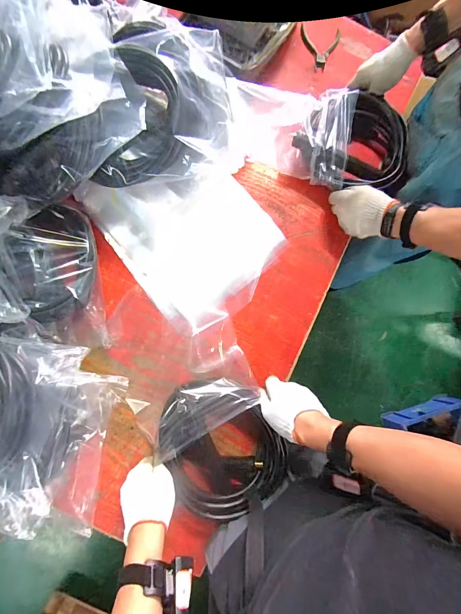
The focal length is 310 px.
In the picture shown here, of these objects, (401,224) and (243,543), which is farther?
(401,224)

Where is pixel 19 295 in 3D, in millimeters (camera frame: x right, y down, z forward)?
(-359, -20, 519)

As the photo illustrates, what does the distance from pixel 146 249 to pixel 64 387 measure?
0.979 ft

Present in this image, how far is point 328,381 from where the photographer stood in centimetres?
141.1

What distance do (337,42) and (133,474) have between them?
1021mm

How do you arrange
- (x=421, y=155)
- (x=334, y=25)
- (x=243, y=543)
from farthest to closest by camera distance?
(x=334, y=25) > (x=421, y=155) > (x=243, y=543)

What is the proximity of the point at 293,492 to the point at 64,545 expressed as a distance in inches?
49.31

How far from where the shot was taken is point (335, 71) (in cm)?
71.2

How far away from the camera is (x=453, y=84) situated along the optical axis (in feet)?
1.646

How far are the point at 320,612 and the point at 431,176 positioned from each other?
0.639m

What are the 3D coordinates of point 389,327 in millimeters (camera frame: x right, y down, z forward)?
(758, 99, 1454)

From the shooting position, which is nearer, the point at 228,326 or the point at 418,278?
the point at 228,326

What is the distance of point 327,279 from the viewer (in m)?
0.651

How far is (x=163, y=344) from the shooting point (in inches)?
23.93

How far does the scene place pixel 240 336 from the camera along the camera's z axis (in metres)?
0.608

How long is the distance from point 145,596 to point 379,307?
4.545 ft

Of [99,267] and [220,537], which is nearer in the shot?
[220,537]

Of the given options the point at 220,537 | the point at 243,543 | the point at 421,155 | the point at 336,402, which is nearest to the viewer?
the point at 243,543

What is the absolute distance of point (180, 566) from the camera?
435 millimetres

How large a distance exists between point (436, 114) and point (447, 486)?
582 millimetres

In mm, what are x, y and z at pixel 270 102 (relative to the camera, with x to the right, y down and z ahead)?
(82, -417, 623)

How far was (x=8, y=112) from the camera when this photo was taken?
44.0 cm

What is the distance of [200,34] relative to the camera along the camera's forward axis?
56.1 centimetres
